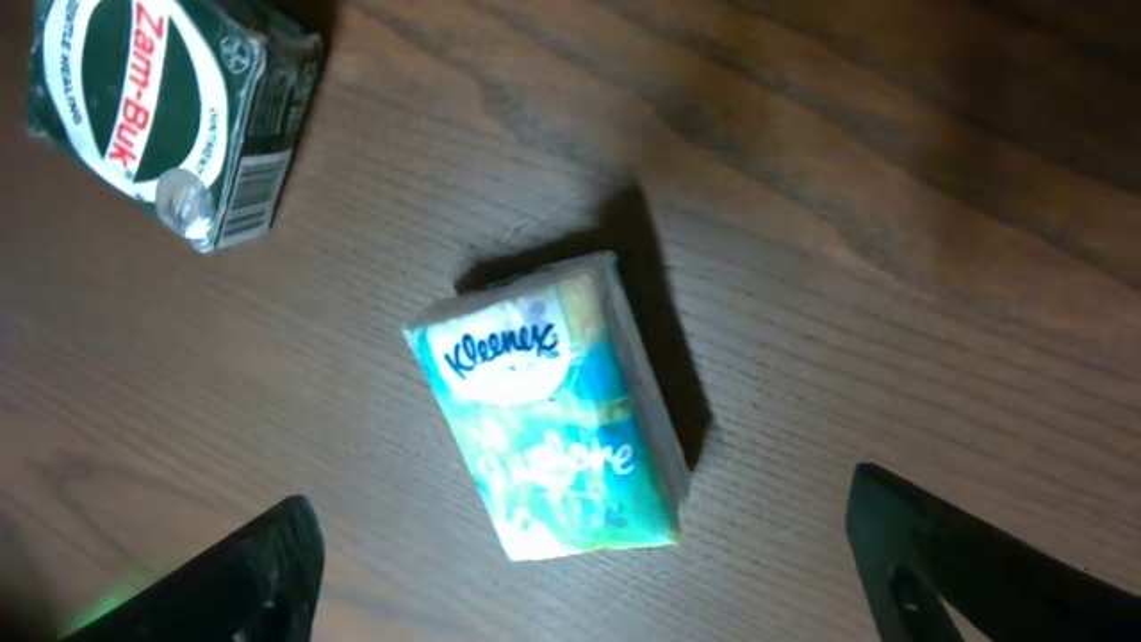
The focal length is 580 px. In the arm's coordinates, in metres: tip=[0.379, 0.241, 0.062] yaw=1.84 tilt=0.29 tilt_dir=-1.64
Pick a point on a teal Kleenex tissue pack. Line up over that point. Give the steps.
Teal Kleenex tissue pack: pixel (548, 409)
Going straight down, the gripper lands at: (614, 414)
Error right in the image ~ -0.016 m
Error up in the image ~ 0.000 m
Image right, in the arm's axes = (cos(yaw), sin(yaw)) = (cos(1.84), sin(1.84)) = (-0.266, 0.964)
Image up, in the arm's axes = (-sin(yaw), cos(yaw)) = (-0.964, -0.266)
Move = error right * image right + error up * image up = -0.016 * (-0.266, 0.964) + 0.000 * (-0.964, -0.266) = (0.004, -0.015) m
New position = tip + move = (0.379, 0.241) + (0.004, -0.015) = (0.383, 0.226) m
Distance to move = sqrt(0.004**2 + (-0.015)**2) = 0.016 m
Lined up already (within 0.02 m)? 0.016 < 0.02, so yes
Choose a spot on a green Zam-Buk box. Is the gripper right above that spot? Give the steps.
Green Zam-Buk box: pixel (170, 107)
Going straight down, the gripper lands at: (614, 414)
Error right in the image ~ -0.115 m
Error up in the image ~ 0.067 m
Image right, in the arm's axes = (cos(yaw), sin(yaw)) = (cos(1.84), sin(1.84)) = (-0.266, 0.964)
Image up, in the arm's axes = (-sin(yaw), cos(yaw)) = (-0.964, -0.266)
Move = error right * image right + error up * image up = -0.115 * (-0.266, 0.964) + 0.067 * (-0.964, -0.266) = (-0.034, -0.129) m
New position = tip + move = (0.379, 0.241) + (-0.034, -0.129) = (0.345, 0.112) m
Distance to move = sqrt((-0.034)**2 + (-0.129)**2) = 0.133 m
Lined up (within 0.02 m)? 0.133 >= 0.02, so no
